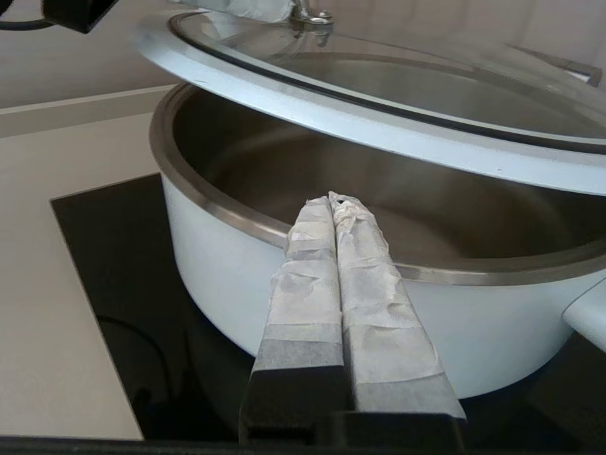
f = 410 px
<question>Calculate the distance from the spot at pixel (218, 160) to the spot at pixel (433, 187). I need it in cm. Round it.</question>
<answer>Approx. 20 centimetres</answer>
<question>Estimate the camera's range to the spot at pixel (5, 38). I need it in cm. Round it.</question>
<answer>Approx. 47 centimetres</answer>
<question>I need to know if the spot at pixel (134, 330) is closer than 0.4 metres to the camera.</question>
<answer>Yes</answer>
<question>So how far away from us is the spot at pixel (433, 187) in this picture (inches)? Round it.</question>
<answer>Approx. 15 inches</answer>
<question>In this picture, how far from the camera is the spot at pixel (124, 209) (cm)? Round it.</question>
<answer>Approx. 37 centimetres</answer>
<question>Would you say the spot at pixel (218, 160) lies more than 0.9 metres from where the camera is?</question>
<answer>No</answer>
